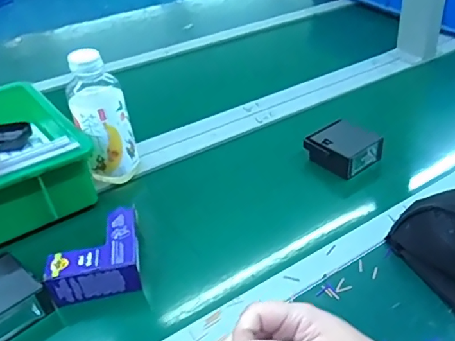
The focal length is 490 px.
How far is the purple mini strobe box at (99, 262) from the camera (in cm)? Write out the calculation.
Opposite edges: (116, 208), (115, 295)
Real size ≈ 10.4 cm
Size in the image = √((116 − 115)² + (295 − 208)²) = 87 px
Distance = focal length × real size ÷ size in the image = 490 × 10.4 ÷ 87 = 58.6 cm
